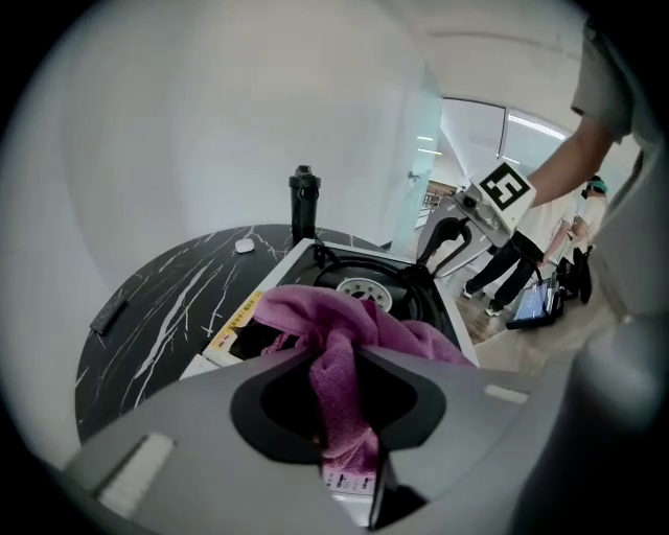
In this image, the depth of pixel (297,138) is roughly 0.702 meters.
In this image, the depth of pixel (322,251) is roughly 0.255 meters.
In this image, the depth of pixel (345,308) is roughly 0.114 meters.
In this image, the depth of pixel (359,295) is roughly 0.194 meters.
